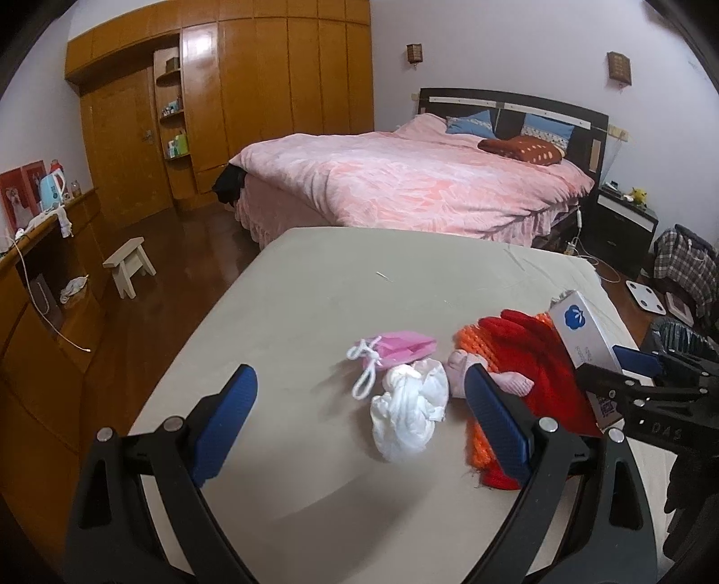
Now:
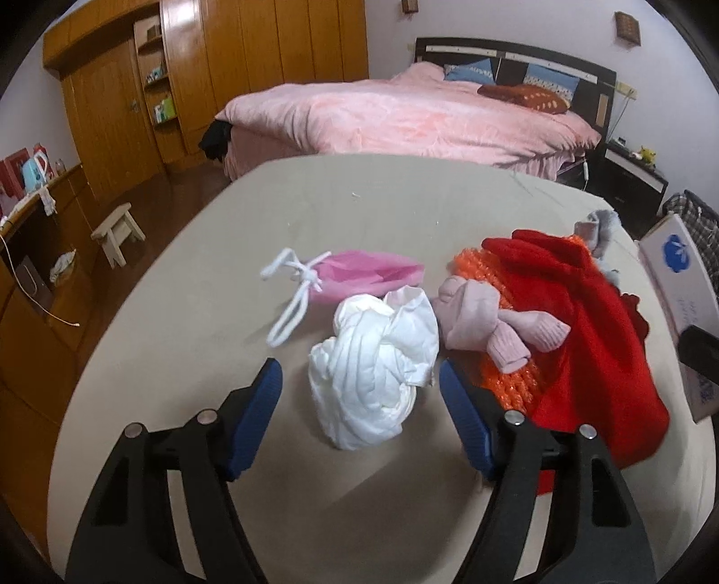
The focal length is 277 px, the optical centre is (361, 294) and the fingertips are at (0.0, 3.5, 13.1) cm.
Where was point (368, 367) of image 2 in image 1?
[412, 409]
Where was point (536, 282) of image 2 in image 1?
[514, 351]
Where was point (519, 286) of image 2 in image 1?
[503, 354]
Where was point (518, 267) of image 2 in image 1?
[503, 340]
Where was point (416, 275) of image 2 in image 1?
[431, 345]
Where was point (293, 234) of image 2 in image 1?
[332, 308]
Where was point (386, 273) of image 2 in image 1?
[414, 349]
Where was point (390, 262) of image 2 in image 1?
[416, 340]
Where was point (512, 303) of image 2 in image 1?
[497, 365]
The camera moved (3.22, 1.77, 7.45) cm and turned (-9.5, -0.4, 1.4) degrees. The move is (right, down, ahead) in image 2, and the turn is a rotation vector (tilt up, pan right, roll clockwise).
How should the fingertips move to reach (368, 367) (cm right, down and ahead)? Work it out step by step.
Same point in image 1: (412, 409)
Lens distortion: too large to triangulate
Depth by eye ~ 9.7 cm
Right of the camera = (x - centre x) * depth / focal length = (368 - 361) * 9.7 / 277 = 0.2 cm
Down from the camera = (y - centre y) * depth / focal length = (367 - 294) * 9.7 / 277 = 2.6 cm
Offset = (right, down, depth) - fingertips = (0.2, 2.6, 9.7) - (0.0, 3.5, 13.1) = (0.2, -0.9, -3.4) cm
Would the fingertips close on that exact spot? maybe
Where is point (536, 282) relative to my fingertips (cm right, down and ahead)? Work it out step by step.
Same point in image 1: (514, 351)
Lens distortion: too large to triangulate
Depth by eye ~ 13.8 cm
Right of the camera ~ 10.2 cm
Down from the camera ~ -0.7 cm
Offset = (right, down, depth) - fingertips = (10.2, -0.7, 13.8) - (0.0, 3.5, 13.1) = (10.2, -4.2, 0.7) cm
Would the fingertips close on that exact spot? no
